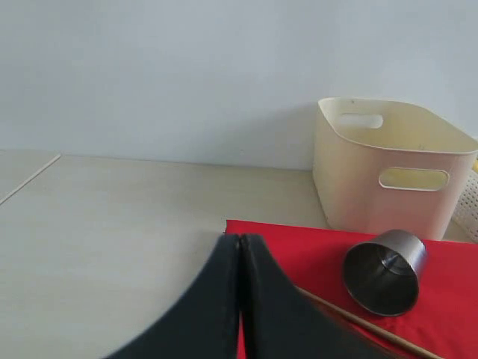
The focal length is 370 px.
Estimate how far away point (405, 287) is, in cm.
39.0
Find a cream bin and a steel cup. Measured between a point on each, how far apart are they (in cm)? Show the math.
Cream bin: at (388, 164), depth ≈ 42.7 cm
Steel cup: at (385, 269), depth ≈ 41.5 cm
Offset across the image ≈ 11.7 cm
Depth offset = 42.7 - 41.5 = 1.2 cm
Straight-line distance = √(offset across the image² + depth offset²) = √(11.7² + 1.2²) = 11.8 cm
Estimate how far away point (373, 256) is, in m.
0.424
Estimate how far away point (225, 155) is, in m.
0.687
